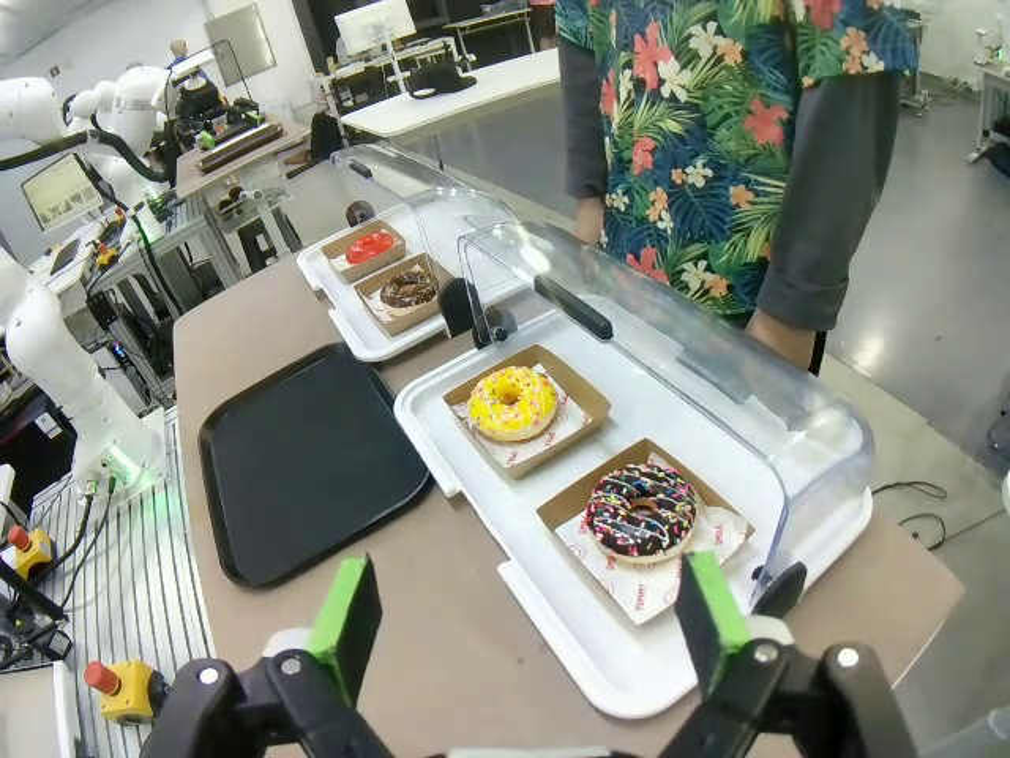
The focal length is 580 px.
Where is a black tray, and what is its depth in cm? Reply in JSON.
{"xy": [306, 454], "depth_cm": 65.2}
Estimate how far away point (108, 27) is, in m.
3.67
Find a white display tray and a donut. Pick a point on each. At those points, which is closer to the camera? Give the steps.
White display tray: pixel (633, 670), depth ≈ 37.6 cm
Donut: pixel (643, 506), depth ≈ 43.6 cm
Comparison: 37.6 < 43.6
Answer: white display tray
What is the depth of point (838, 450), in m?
0.28
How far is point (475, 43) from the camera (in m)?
4.14
